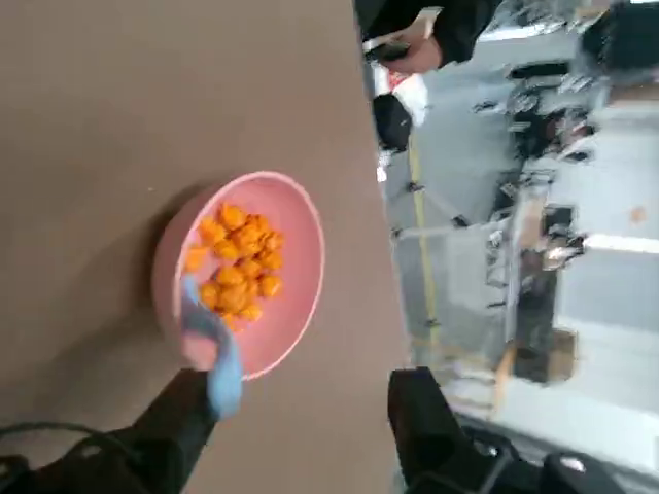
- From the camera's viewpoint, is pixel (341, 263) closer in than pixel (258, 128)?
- no
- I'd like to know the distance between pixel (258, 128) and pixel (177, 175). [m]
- 0.088 m
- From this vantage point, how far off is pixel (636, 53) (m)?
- 1.498 m
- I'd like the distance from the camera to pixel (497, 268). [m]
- 2.529 m
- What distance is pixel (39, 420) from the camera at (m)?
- 0.205 m
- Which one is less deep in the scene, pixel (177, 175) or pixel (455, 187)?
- pixel (177, 175)
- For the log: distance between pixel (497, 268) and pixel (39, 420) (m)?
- 2.617 m
